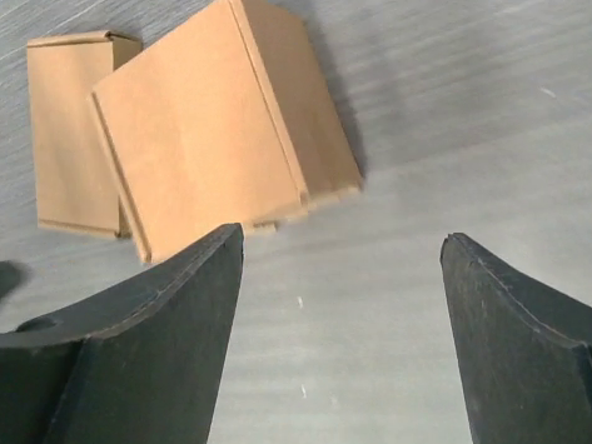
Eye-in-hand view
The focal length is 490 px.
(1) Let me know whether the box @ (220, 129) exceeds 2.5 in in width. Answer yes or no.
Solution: yes
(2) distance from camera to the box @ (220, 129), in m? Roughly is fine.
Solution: 0.23 m, roughly.
